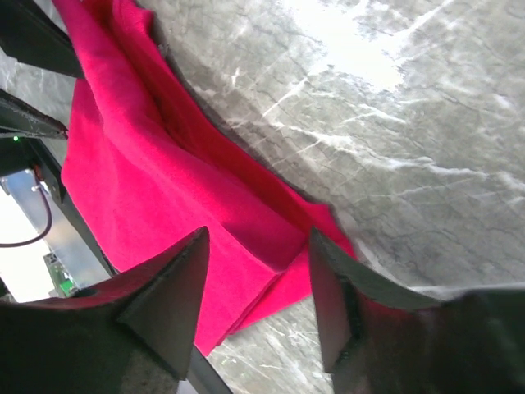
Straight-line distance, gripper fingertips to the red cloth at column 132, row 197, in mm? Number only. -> 124
